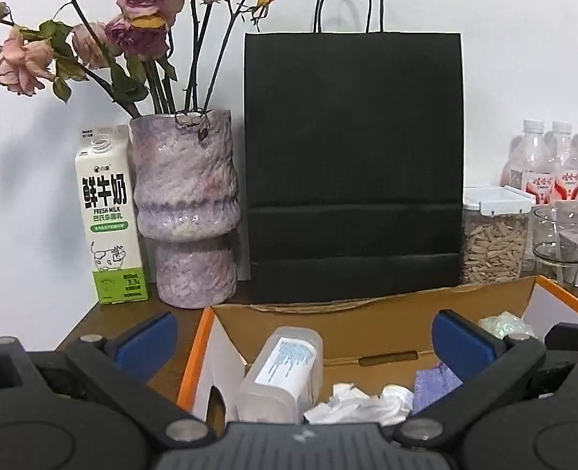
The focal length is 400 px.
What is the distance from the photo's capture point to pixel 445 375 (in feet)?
0.851

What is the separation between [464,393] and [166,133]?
0.415 m

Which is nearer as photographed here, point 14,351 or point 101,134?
point 14,351

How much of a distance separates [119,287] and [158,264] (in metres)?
0.068

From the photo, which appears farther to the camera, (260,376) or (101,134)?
(101,134)

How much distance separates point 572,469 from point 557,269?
511 millimetres

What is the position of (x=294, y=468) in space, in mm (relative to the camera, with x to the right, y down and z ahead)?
(1, 34, 52)

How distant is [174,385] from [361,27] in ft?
1.630

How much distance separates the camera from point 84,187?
46.2 cm

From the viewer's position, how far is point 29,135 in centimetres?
54.6

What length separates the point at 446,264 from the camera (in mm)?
465

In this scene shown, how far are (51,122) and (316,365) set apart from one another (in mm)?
545

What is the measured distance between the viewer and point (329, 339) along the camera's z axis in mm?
361

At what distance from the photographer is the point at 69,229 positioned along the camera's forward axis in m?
0.589

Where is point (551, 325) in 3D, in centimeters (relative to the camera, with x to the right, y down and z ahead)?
(25.2, 9.1, 32.0)

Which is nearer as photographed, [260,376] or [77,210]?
[260,376]

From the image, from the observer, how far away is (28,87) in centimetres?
32.1

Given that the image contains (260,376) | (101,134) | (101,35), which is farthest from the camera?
(101,134)

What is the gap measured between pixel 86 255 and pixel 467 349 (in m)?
0.625

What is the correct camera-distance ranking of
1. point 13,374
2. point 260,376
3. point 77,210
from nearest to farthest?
point 13,374 < point 260,376 < point 77,210

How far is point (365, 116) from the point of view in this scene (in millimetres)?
428

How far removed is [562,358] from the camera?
0.268 ft

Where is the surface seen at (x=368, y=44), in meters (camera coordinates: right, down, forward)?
(0.089, -0.213, 0.408)
